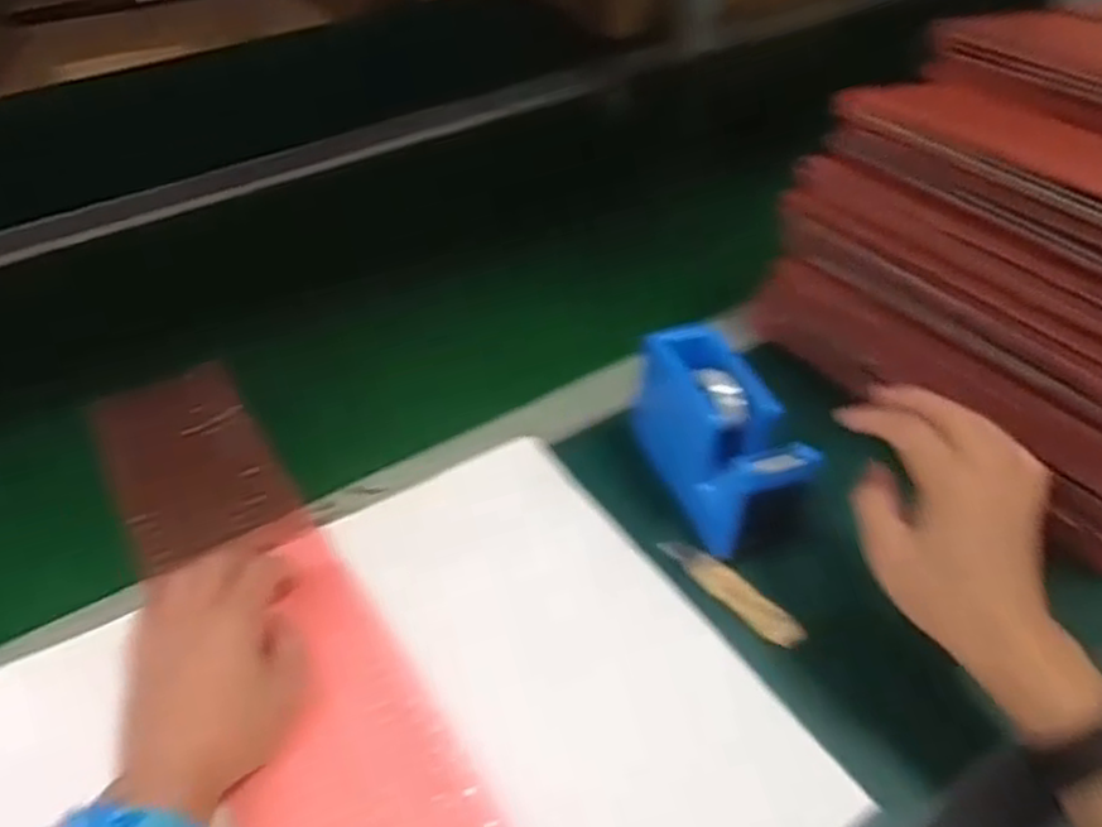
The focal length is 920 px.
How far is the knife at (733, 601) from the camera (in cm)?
51.6
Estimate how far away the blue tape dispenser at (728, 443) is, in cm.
54.8
